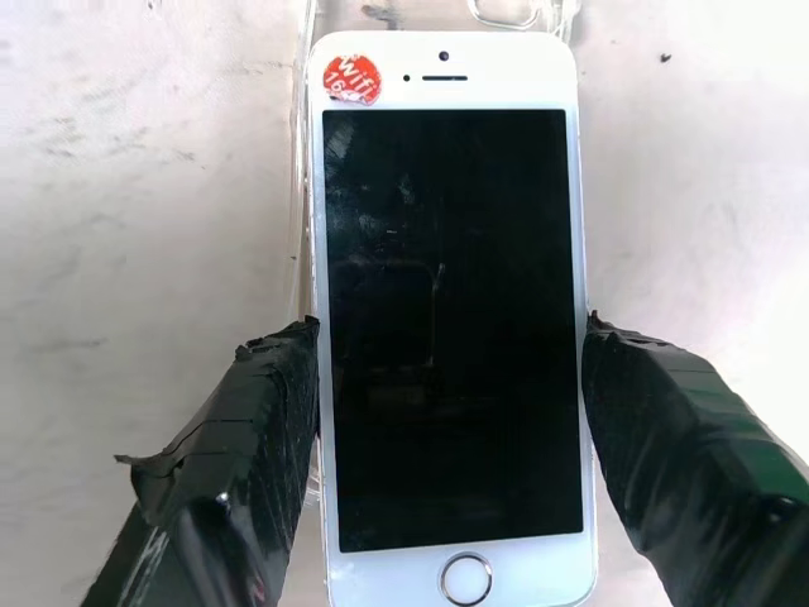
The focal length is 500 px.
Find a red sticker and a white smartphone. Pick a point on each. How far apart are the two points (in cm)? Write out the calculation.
Red sticker: pixel (352, 79), depth ≈ 9.5 cm
White smartphone: pixel (448, 239), depth ≈ 9.6 cm
Offset across the image ≈ 3.6 cm
Depth offset = 9.6 - 9.5 = 0.1 cm
Distance = √(offset across the image² + depth offset²) = √(3.6² + 0.1²) = 3.6 cm
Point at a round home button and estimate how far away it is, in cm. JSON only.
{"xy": [468, 572], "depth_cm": 9.6}
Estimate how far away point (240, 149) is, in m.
0.11
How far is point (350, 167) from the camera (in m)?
0.10
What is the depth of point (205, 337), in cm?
10.6
